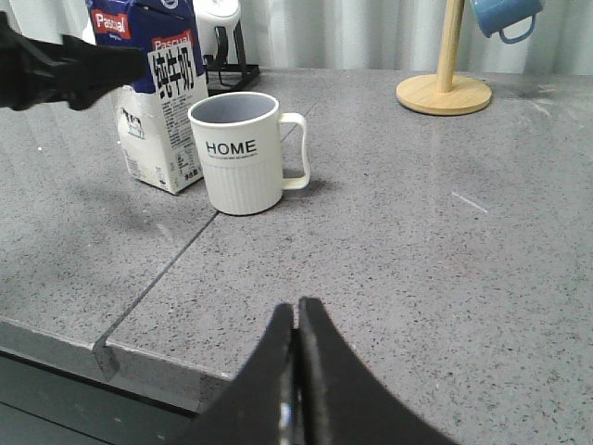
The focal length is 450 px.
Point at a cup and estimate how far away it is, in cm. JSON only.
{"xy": [235, 125], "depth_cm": 37.2}
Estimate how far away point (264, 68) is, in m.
0.846
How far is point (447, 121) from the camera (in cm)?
57.7
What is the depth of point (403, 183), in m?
0.462
